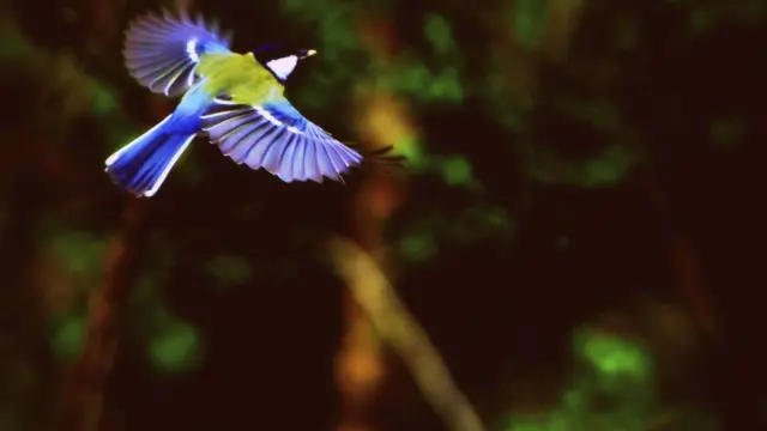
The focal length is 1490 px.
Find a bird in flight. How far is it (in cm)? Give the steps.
Location: (223, 107)
Edge pixels: (127, 68), (398, 162)
Apparent span = √((398 − 127)² + (162 − 68)²) = 287 px
Real span ≈ 16.5 cm
Depth = focal length × real span ÷ apparent span = 1490 × 16.5 ÷ 287 = 85.7 cm
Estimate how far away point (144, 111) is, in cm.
101.1
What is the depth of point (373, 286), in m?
1.068
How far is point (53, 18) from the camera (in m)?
1.038
